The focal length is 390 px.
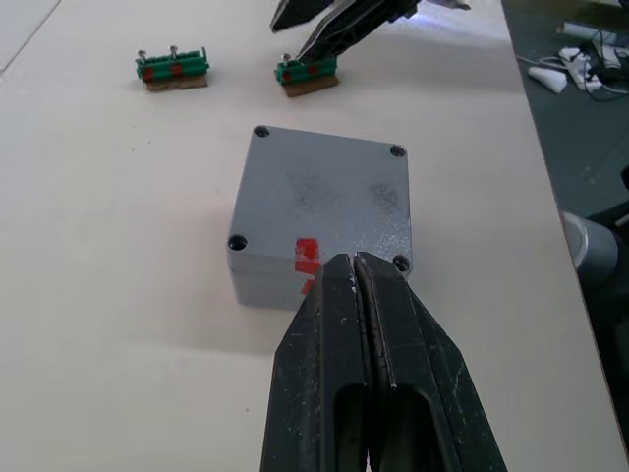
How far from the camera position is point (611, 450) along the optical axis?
0.188 meters

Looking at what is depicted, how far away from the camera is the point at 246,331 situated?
0.191 meters

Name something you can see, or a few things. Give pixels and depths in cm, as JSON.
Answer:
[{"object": "lid", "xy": [324, 192], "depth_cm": 17.0}]

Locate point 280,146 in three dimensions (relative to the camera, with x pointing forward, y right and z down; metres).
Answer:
(0.181, -0.016, -0.041)

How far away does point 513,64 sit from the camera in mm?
352

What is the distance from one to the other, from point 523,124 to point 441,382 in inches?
12.25

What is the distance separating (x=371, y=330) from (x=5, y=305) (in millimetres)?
203

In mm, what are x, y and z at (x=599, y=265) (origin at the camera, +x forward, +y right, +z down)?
(350, 260, 29)

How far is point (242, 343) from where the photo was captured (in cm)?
18.8

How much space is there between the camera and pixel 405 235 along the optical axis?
0.540 feet

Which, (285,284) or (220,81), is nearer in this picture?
(285,284)

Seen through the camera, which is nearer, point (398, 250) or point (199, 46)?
point (398, 250)

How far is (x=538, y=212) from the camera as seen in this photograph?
0.262m

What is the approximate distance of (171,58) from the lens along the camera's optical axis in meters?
0.262

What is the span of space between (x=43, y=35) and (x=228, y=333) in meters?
0.289

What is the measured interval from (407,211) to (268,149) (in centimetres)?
6.9

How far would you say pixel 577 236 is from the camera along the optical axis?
0.357 metres

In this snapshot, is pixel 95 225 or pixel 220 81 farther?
pixel 220 81
